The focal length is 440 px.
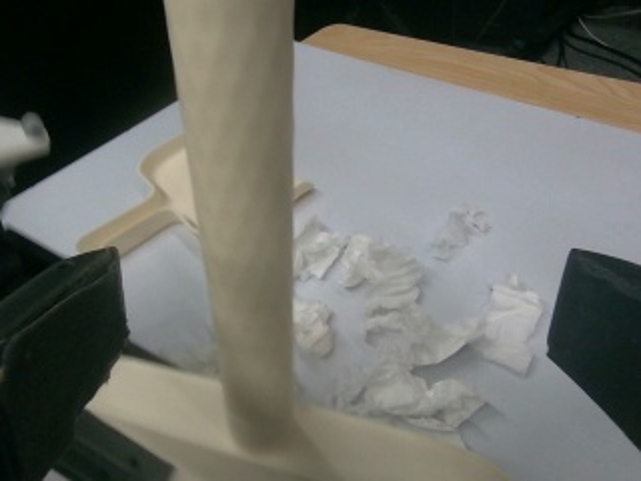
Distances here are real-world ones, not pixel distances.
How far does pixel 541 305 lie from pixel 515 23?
1644mm

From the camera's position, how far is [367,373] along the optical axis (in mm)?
248

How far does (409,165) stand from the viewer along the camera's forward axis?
1.206 ft

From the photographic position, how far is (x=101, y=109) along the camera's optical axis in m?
0.595

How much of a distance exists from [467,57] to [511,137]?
0.183 m

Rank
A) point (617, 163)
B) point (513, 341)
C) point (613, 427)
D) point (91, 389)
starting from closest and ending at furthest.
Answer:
point (91, 389) < point (613, 427) < point (513, 341) < point (617, 163)

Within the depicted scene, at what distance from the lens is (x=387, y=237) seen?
12.56 inches

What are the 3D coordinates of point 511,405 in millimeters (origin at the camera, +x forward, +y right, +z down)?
(227, 97, 84)

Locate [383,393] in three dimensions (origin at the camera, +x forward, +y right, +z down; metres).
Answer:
(0.228, 0.032, 0.079)

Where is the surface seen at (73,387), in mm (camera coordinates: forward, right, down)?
(65, -39, 23)

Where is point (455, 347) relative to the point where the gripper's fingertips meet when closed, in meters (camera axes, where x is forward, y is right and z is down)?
(0.141, 0.075, 0.055)

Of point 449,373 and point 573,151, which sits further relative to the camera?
point 573,151

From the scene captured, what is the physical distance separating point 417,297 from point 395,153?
0.150 m

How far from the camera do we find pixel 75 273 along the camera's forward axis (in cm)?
7.0

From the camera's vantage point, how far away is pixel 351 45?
580mm

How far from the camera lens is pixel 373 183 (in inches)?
14.23

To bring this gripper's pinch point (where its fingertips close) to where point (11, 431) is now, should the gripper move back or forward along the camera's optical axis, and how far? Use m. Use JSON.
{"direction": "back", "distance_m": 0.060}

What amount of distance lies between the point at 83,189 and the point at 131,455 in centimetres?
39.1

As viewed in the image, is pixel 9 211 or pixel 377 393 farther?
pixel 9 211

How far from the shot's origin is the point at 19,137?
0.134 meters

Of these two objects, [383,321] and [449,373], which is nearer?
[449,373]

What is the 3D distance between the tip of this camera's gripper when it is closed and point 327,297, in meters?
0.184

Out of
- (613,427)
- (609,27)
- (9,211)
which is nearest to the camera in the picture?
(613,427)

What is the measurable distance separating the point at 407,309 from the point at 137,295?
20.3 cm

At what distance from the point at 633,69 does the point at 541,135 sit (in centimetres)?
145.3

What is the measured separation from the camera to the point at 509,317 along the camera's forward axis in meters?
0.259

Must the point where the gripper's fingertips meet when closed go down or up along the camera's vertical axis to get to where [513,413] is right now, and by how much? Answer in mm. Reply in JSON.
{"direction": "down", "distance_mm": 81}
